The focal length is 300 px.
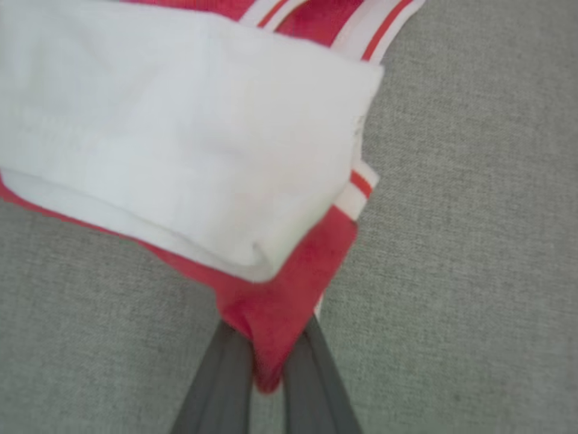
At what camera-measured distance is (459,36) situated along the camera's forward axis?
13.9 cm

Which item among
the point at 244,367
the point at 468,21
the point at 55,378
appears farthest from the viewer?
the point at 468,21

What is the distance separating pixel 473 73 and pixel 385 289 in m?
0.10

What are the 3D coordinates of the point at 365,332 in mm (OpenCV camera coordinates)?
(27, 42, 109)

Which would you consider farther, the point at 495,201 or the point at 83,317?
the point at 495,201

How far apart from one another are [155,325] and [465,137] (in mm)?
143

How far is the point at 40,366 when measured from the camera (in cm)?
9.6

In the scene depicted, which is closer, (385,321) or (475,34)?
(385,321)

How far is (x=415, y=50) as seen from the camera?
133mm

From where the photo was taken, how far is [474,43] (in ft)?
0.46

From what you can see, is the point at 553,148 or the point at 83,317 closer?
the point at 83,317

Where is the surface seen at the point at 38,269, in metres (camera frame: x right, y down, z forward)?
(-0.090, 0.019, 0.099)

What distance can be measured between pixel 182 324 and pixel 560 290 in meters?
0.15

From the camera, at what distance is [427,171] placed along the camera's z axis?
0.398ft

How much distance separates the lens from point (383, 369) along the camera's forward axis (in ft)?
0.35

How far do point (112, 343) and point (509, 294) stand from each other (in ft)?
0.49

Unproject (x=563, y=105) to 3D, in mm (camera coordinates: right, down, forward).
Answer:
(128, -52, 139)

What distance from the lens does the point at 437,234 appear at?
11.7cm

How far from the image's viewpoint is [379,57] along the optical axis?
4.93 inches

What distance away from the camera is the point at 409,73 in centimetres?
12.9

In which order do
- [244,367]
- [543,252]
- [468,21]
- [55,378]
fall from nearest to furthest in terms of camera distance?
[244,367]
[55,378]
[543,252]
[468,21]

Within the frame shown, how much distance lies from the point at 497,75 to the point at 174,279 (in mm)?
164
